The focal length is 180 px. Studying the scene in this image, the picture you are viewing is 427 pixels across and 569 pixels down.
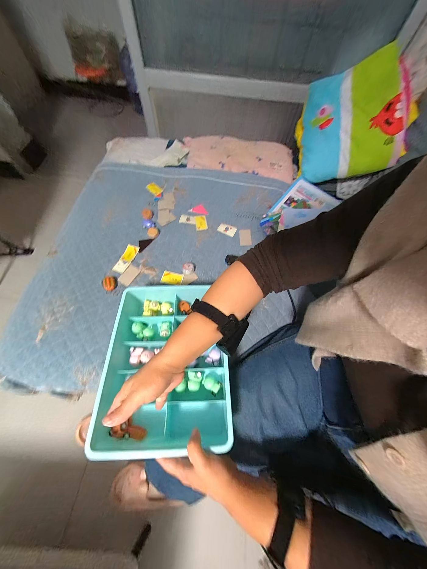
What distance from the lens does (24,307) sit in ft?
1.60

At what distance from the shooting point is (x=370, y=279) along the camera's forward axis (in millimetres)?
186

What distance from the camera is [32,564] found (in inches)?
18.46

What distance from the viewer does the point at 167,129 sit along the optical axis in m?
1.06

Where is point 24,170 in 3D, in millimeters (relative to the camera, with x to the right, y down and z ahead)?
(-1411, -854, 1367)

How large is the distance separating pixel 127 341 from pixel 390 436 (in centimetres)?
42.7

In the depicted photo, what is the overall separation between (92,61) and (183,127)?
4.925ft

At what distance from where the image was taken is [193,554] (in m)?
0.82

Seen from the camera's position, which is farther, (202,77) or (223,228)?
(202,77)

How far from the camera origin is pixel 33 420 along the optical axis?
77.9cm

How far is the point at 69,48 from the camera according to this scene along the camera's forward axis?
1.55 m

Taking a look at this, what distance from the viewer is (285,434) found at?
0.35 m

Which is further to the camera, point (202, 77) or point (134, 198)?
point (202, 77)

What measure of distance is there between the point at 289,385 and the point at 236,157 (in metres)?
0.76

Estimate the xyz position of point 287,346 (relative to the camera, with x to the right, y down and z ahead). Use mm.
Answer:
(170, 140, 417)

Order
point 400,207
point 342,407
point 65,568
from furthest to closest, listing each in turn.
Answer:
point 65,568, point 342,407, point 400,207

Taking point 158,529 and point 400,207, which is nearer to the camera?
point 400,207

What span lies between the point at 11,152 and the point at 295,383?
6.991 feet

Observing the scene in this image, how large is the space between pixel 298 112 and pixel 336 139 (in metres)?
0.52

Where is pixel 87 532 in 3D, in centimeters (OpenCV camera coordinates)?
(-48.1, 94.8, 70.0)

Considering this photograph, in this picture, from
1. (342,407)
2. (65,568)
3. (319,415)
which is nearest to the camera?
(342,407)

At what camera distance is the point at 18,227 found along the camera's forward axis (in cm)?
143.4

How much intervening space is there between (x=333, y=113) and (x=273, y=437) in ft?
2.96
